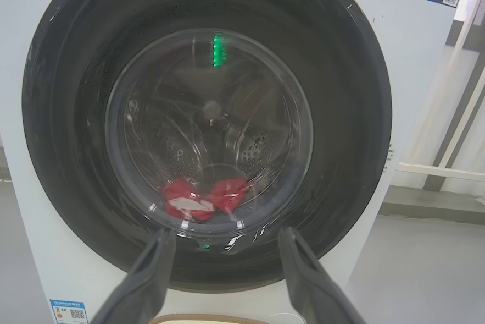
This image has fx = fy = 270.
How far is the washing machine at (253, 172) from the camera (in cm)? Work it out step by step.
Physical span ≈ 58.8 cm
Edges: (10, 172), (393, 172)
Span in the image = 393 - 10 = 383 px
Distance = focal length * physical span / span in the image = 270 * 58.8 / 383 = 41.5 cm
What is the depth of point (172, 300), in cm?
51.5
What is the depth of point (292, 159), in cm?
42.4
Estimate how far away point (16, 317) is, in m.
0.61
